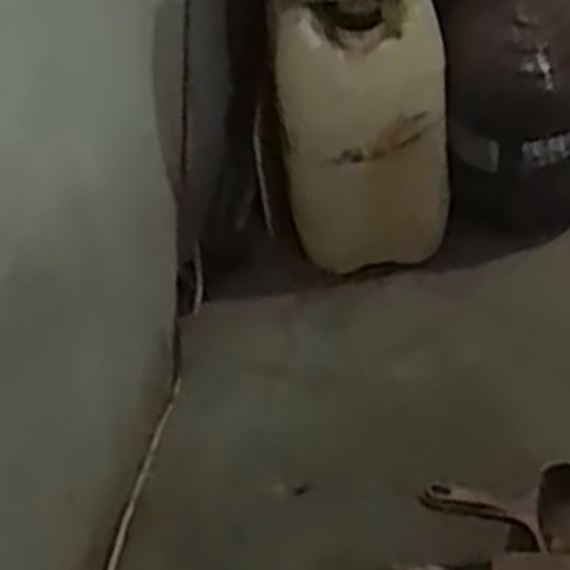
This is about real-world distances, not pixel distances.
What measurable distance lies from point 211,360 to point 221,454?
185mm

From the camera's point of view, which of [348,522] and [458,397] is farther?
[458,397]

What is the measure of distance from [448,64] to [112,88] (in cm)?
63.7

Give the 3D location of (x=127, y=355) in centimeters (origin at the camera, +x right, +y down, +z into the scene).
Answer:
(-20.4, 9.2, 157.3)

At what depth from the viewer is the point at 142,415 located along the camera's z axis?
1623 mm

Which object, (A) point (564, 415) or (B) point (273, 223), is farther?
(B) point (273, 223)

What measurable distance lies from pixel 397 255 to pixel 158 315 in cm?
41.7

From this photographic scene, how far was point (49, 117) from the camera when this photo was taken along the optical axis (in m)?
1.296

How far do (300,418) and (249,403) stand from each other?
0.092 meters

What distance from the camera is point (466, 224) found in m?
1.912

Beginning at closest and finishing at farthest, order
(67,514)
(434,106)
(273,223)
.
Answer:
1. (67,514)
2. (434,106)
3. (273,223)

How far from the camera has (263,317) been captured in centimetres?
187.6

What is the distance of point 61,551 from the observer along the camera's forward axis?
137.3 cm

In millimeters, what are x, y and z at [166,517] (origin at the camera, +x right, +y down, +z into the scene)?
(-152, 300, 1557)

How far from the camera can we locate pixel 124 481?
5.003 ft

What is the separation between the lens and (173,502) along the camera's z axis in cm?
156.8

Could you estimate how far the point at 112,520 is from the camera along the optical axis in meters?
1.478

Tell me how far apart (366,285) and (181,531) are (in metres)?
0.560

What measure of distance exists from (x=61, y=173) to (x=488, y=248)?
0.800m

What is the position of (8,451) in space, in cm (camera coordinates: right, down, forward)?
(-29.3, 17.7, 129.7)

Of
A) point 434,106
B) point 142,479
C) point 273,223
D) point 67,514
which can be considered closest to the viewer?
point 67,514

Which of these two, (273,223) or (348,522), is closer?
(348,522)

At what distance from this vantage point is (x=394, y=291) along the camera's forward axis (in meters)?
1.869
